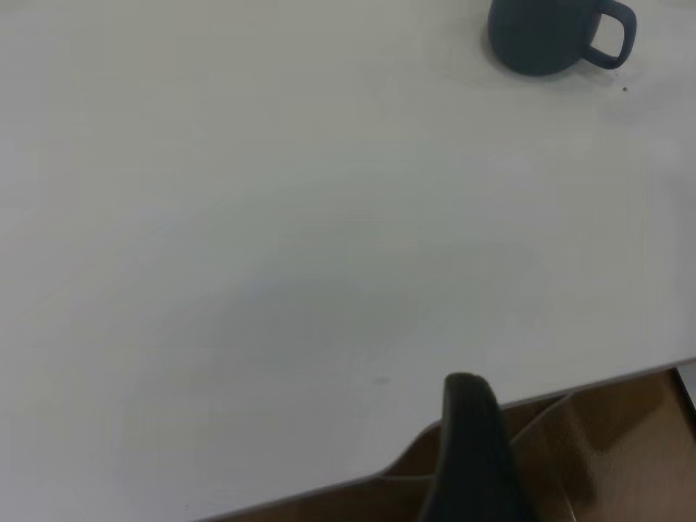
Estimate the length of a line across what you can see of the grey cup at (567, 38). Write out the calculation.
Actual span ≈ 12.1 cm
Endpoints: (487, 38), (635, 38)
Span in the image = 635 - 487 = 148 px
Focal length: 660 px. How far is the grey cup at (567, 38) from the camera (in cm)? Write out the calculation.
Distance from the camera = focal length · actual span / span in the image = 660 · 12.1 / 148 = 54.0 cm
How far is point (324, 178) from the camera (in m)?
0.547
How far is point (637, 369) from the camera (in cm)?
47.6
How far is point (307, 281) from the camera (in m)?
0.506
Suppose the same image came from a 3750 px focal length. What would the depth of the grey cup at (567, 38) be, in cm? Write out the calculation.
Distance from the camera = focal length · actual span / span in the image = 3750 · 12.1 / 148 = 306.6 cm
